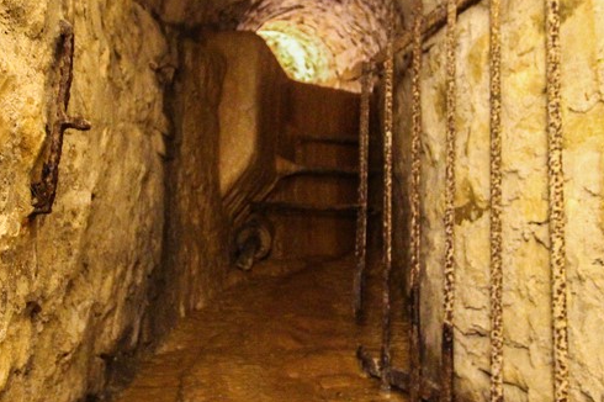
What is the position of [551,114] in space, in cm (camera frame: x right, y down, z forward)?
(79, -28, 172)

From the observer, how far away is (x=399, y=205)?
417 cm

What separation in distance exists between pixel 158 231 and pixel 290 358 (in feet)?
3.37

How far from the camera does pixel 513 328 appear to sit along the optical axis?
76.7 inches

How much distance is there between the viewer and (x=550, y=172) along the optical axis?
1727mm

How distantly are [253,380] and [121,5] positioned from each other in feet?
6.15

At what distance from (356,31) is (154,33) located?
2.41 m

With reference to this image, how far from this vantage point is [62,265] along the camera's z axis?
5.43 ft

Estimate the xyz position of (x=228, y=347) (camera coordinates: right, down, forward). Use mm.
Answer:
(-432, 847, 3093)

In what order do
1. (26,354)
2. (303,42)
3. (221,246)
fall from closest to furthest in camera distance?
(26,354)
(221,246)
(303,42)

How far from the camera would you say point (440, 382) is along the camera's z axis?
2237 mm

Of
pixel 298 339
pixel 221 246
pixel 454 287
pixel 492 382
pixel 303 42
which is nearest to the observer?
pixel 492 382

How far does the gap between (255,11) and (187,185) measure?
205 centimetres

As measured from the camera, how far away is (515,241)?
6.44 feet

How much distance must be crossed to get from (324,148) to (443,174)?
258cm

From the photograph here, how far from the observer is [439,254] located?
2.43 metres

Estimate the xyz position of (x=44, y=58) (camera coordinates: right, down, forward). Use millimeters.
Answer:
(-691, -382, 1380)

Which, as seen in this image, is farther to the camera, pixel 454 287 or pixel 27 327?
pixel 454 287

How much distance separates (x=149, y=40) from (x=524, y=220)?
80.3 inches

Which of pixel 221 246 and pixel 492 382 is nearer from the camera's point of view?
pixel 492 382

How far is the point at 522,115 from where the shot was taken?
1.95 meters

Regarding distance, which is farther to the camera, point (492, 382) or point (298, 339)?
point (298, 339)

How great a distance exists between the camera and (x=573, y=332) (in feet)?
5.49
